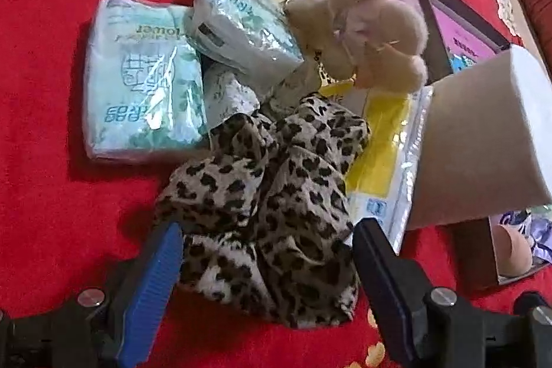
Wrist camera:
Q: In a selfie-style mirrored version of this photo, is the beige plush toy on the right side?
A: no
Q: Going by the picture, should the white paper roll be shifted left or right to make it less off-centre?
A: left
Q: Suppose the frame were flipped horizontally; would the white paper roll then be rightward of the yellow packet seen at [384, 150]?
A: no
Q: If you crop this photo from the top edge downward, is the beige plush toy the last of the two to be cut away, compared with the white paper roll?
A: no
Q: Would a gripper starting at the right edge of the image have more or less risk of hitting the beige plush toy than one at the left edge?
A: more
Q: Where, left or right, would the yellow packet seen at [384, 150] be in a left-right mirrored copy of the picture?
A: left
